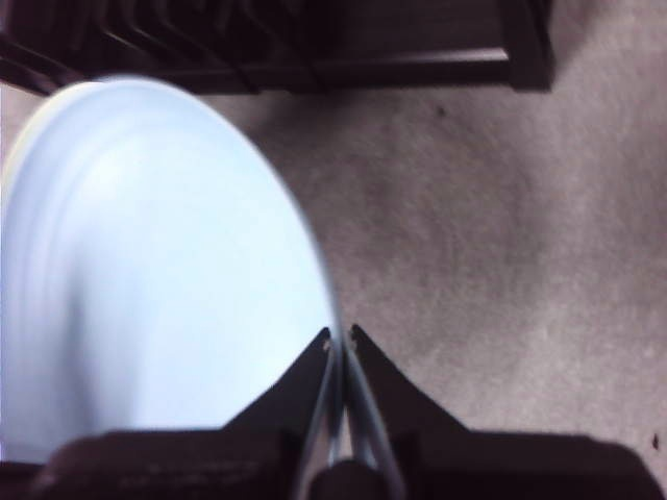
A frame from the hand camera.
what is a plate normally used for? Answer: serving or holding food
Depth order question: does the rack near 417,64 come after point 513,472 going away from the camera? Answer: yes
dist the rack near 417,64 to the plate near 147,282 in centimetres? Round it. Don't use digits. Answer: sixteen centimetres
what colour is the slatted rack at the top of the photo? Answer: black or very dark
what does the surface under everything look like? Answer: a greyish, mottled flat surface
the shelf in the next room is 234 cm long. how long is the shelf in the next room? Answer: 234 cm
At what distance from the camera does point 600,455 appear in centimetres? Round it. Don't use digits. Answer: six centimetres
